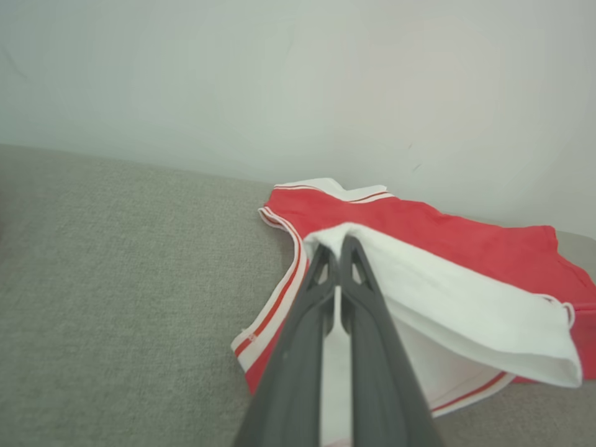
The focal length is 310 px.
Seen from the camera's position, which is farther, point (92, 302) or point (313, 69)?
point (313, 69)

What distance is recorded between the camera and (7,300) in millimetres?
173

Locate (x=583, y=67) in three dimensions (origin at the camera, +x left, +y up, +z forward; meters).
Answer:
(-0.488, 0.268, 0.447)

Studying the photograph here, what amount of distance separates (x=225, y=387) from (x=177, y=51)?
1.246 feet

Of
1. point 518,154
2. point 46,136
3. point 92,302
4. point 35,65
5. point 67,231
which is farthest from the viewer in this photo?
point 518,154

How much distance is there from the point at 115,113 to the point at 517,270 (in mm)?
529

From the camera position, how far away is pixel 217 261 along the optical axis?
226mm

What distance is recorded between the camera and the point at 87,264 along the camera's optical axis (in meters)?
0.20

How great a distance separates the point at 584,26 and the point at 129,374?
704 millimetres

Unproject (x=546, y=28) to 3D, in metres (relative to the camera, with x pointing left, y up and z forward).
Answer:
(-0.379, 0.299, 0.405)

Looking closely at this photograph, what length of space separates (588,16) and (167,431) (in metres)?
0.71

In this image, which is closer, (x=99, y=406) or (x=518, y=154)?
(x=99, y=406)

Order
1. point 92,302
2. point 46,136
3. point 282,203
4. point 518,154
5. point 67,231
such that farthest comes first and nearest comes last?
point 518,154 > point 46,136 > point 282,203 > point 67,231 > point 92,302

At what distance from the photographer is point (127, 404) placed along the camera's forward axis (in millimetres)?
148

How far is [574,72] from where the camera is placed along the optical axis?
1.480 ft

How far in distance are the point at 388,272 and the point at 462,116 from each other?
476mm

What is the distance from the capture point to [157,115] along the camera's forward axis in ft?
1.37

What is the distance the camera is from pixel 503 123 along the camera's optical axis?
496 millimetres

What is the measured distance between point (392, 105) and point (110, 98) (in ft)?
1.26

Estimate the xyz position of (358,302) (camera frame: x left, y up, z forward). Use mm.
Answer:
(-15, -19, 74)

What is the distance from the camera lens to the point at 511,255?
1.108ft

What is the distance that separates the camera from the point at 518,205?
2.054 ft

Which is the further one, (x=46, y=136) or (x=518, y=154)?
(x=518, y=154)
